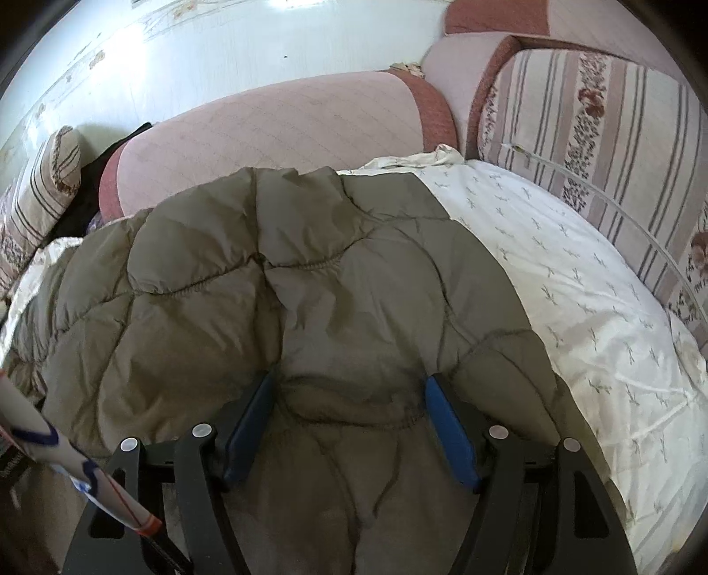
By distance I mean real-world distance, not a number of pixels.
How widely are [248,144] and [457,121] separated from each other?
0.42 meters

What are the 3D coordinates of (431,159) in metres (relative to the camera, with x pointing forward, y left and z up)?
(0.433, -0.149, 0.268)

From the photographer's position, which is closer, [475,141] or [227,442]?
[227,442]

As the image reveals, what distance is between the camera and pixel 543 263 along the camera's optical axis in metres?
0.24

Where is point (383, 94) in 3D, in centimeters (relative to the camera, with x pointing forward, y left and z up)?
(40.4, -6.4, 40.3)

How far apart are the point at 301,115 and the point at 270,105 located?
63mm

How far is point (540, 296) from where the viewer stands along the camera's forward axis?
0.696 ft

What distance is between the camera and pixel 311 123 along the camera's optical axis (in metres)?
0.40

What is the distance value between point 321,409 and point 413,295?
2.63 inches

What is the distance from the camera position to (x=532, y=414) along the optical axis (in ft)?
0.27

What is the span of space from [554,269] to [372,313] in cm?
24.4

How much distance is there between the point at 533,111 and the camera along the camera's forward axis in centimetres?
29.9

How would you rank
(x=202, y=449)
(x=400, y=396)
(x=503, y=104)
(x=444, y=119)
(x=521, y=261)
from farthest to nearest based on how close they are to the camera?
1. (x=444, y=119)
2. (x=503, y=104)
3. (x=521, y=261)
4. (x=400, y=396)
5. (x=202, y=449)

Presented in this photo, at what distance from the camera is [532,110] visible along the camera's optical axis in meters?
0.30

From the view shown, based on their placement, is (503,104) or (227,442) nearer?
(227,442)

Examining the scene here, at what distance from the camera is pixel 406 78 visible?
43.3 centimetres

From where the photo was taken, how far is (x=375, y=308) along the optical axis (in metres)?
0.13

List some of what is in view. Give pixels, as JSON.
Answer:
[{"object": "jacket", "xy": [266, 288]}, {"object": "white sleeve", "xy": [58, 456]}]
